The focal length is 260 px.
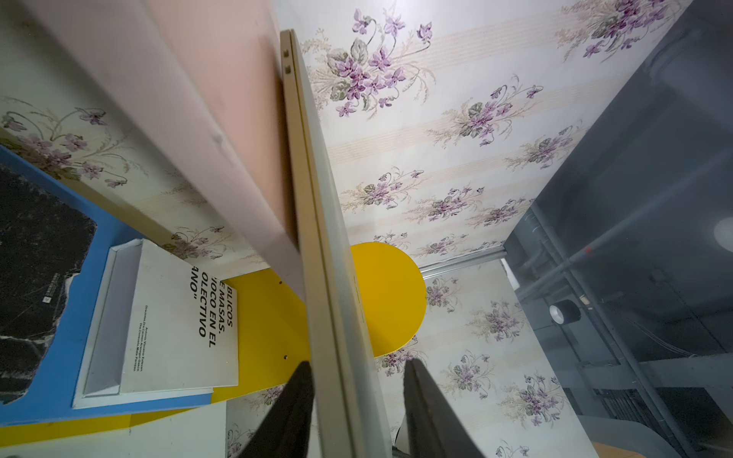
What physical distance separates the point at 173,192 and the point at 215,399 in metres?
0.321

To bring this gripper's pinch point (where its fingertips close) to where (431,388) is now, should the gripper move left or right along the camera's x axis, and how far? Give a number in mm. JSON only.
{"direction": "right", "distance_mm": 21}

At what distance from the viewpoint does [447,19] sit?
0.950 ft

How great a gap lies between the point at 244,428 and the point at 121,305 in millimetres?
674

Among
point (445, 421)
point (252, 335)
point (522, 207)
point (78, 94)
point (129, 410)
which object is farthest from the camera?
point (522, 207)

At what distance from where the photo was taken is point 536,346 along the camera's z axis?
0.811m

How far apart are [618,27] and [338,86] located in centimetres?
39.7

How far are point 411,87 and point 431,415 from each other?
36.4 cm

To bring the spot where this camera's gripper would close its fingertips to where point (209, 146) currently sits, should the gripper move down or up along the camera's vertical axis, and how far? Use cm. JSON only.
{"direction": "up", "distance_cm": 6.6}

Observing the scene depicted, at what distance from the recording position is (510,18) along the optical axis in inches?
12.07

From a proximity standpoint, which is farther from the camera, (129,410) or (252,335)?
(252,335)

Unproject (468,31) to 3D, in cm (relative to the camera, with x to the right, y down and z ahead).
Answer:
(12.8, -21.8, 30.6)

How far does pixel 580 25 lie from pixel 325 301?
481 mm

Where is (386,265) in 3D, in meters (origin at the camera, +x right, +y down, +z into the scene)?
(0.049, 0.073, 0.511)

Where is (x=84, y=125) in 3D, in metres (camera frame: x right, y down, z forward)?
(-0.304, -0.103, 0.280)

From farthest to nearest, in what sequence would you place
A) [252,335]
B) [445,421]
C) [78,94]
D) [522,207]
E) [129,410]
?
[522,207]
[252,335]
[129,410]
[78,94]
[445,421]

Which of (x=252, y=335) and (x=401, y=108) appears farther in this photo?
(x=252, y=335)

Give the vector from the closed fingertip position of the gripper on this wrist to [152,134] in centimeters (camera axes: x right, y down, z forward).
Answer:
(-3.9, -6.6, -4.8)

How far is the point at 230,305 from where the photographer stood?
46.8 centimetres

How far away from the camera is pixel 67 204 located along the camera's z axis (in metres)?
0.267

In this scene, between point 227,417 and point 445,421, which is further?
point 227,417

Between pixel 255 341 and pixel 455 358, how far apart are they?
628mm

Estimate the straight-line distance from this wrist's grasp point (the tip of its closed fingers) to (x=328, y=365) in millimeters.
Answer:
38

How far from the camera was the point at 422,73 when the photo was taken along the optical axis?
336 millimetres

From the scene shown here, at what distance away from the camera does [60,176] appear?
0.317 meters

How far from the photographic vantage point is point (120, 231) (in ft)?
1.064

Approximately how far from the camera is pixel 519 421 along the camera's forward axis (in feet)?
2.389
